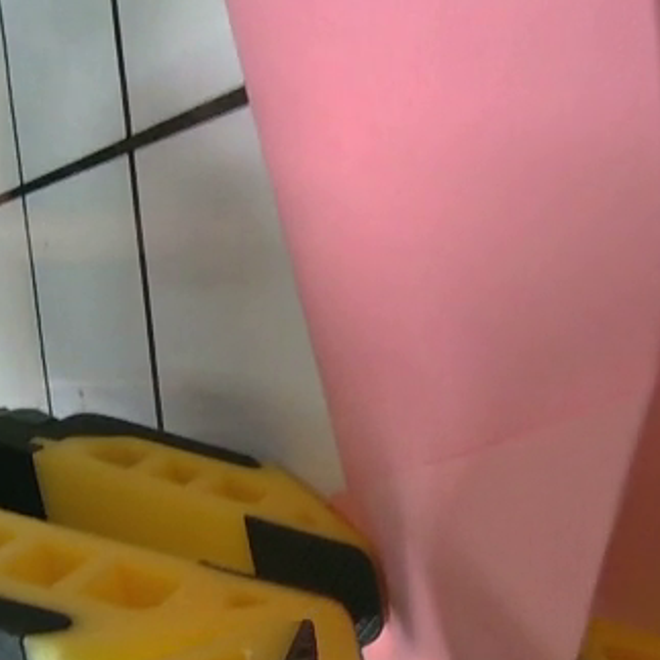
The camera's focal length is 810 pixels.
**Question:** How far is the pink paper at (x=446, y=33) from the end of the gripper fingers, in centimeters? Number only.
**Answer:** 7.5

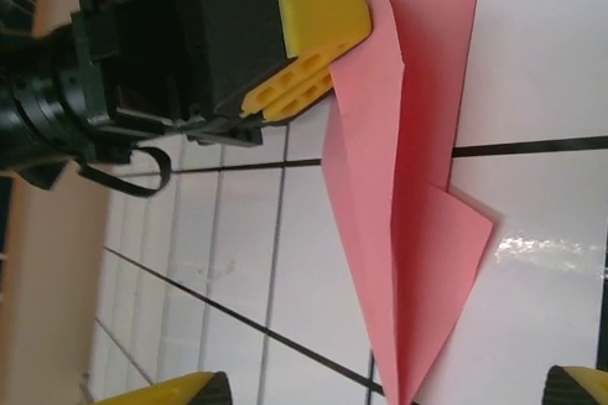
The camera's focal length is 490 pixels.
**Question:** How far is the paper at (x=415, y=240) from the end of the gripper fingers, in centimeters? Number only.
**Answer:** 10.7

